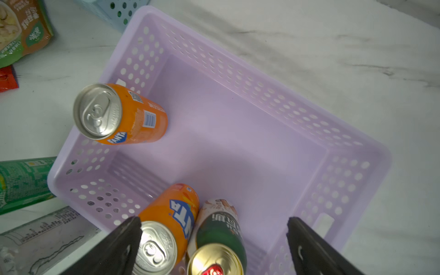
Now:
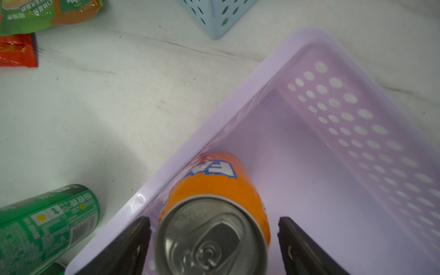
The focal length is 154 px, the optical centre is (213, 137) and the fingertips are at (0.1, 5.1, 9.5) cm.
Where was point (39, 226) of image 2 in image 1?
[30, 166]
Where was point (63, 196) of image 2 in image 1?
[46, 158]
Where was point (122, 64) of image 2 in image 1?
[73, 69]
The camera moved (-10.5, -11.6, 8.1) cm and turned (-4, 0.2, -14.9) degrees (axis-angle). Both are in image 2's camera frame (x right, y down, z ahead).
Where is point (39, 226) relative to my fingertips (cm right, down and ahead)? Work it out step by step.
Match in image 1: (30, 166)
Lens distortion: small
Without the rotation = (30, 166) rotated by (4, -0.2, 14.9) degrees = (29, 107)
Shift in y = 107 - 226 = -119 px
Pixels from centre = 107 - 137 = -30 px
Depth = (focal length * move down - pixels from centre * move ahead) / shift = (154 * (-11.6) - (-30) * 8.1) / (-119) = (-1786.4 - (-243)) / (-119) = -1543.4 / (-119) = 13.0 cm
Right of the camera ~ -14.8 cm
Down from the camera ~ 7.0 cm
Offset = (right, down, depth) - fingertips = (-14.8, 7.0, 13.0) - (0.1, 5.1, 9.5) = (-14.9, 1.9, 3.5) cm
Is that point where the fingertips would close? no
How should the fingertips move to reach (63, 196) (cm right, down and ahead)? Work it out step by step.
Match in image 1: (46, 158)
Lens distortion: small
Without the rotation = (46, 158) rotated by (4, -0.2, 14.9) degrees = (46, 103)
Shift in y = 103 - 196 = -93 px
Pixels from centre = 103 - 137 = -34 px
Depth = (focal length * move down - pixels from centre * move ahead) / shift = (154 * (-11.6) - (-34) * 8.1) / (-93) = (-1786.4 - (-275.4)) / (-93) = -1511 / (-93) = 16.2 cm
Right of the camera ~ -15.8 cm
Down from the camera ~ 5.8 cm
Offset = (right, down, depth) - fingertips = (-15.8, 5.8, 16.2) - (0.1, 5.1, 9.5) = (-15.9, 0.7, 6.7) cm
Is that point where the fingertips would close? no
